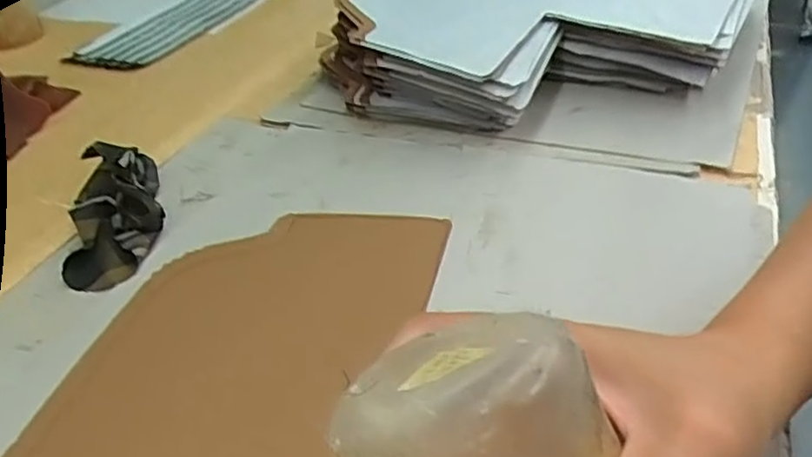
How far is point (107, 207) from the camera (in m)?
0.457
